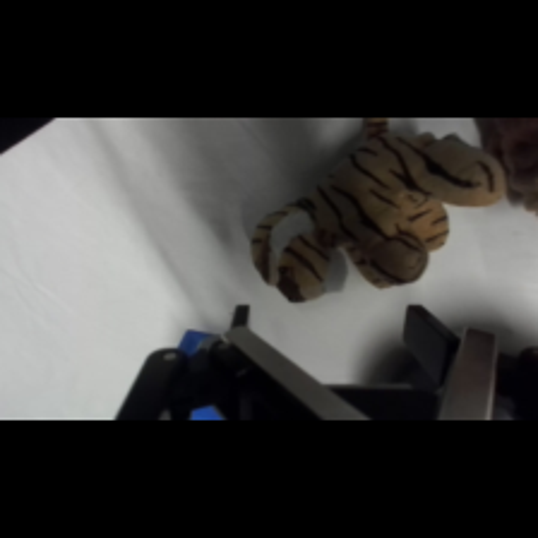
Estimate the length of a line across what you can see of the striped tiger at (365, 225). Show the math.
Physical span ≈ 12.3 cm
Edges: (292, 299), (455, 136)
Apparent span = sqrt((455 - 292)^2 + (299 - 136)^2) = 231 px
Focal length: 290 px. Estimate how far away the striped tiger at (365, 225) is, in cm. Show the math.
Distance from the camera = focal length * physical span / apparent span = 290 * 12.3 / 231 = 15.4 cm
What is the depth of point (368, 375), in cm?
25.4
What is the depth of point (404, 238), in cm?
15.0
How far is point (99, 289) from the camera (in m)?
0.234
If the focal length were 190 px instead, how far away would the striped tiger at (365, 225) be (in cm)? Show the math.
Distance from the camera = focal length * physical span / apparent span = 190 * 12.3 / 231 = 10.1 cm
